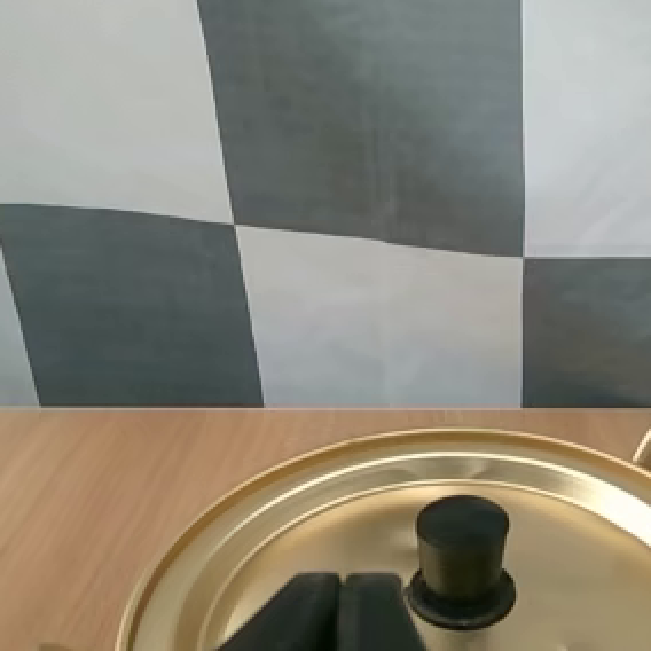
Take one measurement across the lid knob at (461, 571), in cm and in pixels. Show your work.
True span ≈ 3.3 cm
Edges: (461, 496), (461, 629)
Span in the image = 629 - 496 = 133 px
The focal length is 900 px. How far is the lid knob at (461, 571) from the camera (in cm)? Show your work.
Depth = focal length * true span / span in the image = 900 * 3.3 / 133 = 22.3 cm
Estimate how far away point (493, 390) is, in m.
0.48
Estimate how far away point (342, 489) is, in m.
0.29
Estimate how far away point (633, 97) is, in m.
0.42
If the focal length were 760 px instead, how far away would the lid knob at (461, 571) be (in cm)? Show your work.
Depth = focal length * true span / span in the image = 760 * 3.3 / 133 = 18.9 cm
